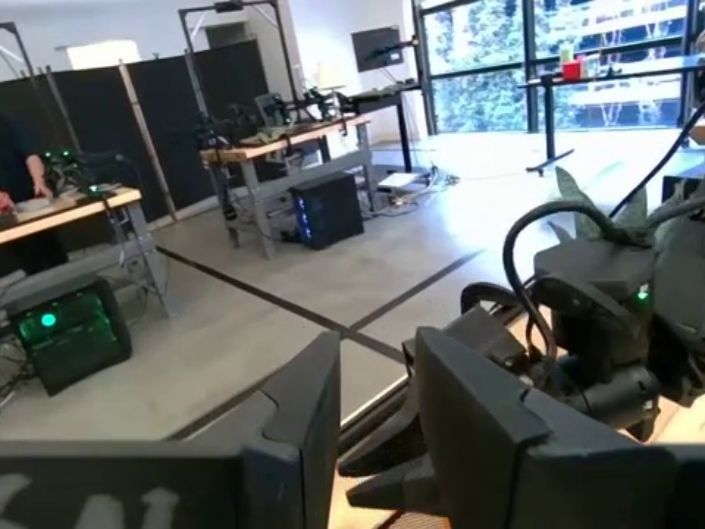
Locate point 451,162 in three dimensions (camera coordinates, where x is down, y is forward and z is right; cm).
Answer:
(-104.3, 490.9, 101.1)

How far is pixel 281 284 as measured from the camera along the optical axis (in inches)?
124.68

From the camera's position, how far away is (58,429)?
6.896ft

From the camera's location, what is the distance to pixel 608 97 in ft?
14.64

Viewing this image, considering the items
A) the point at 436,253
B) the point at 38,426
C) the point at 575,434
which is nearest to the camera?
the point at 575,434

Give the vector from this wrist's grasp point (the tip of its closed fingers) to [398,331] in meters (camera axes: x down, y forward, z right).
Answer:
(0.308, 2.237, 0.219)

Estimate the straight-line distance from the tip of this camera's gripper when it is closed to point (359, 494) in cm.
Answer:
21.8

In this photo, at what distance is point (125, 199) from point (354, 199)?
1646mm

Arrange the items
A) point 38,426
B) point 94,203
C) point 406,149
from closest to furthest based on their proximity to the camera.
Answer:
point 38,426
point 94,203
point 406,149

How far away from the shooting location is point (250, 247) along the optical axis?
3965mm

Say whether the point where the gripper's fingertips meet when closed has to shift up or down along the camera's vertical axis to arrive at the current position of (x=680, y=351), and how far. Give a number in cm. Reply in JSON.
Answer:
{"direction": "down", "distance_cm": 3.5}

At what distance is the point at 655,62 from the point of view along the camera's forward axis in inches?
158.84

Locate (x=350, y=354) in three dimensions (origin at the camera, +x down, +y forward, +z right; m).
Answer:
(0.423, 2.229, -0.012)

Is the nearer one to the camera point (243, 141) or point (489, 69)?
point (243, 141)

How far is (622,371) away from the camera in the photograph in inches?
11.64

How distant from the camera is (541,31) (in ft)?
15.12

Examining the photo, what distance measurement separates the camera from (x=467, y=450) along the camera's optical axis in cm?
7.5

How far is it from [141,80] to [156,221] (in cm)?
126.5

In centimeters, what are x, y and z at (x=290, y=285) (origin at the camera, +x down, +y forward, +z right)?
(14.0, 310.9, -41.0)

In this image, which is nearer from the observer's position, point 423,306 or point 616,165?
point 423,306

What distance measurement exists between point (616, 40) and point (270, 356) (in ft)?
13.63

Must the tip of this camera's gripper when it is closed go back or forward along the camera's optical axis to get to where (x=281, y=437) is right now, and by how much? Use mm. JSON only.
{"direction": "back", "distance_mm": 50}

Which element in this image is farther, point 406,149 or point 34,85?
point 406,149

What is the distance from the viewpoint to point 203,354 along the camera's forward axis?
2485 mm

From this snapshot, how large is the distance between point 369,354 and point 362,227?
1722mm

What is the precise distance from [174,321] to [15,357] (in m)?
0.86

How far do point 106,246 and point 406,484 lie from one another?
9.728ft
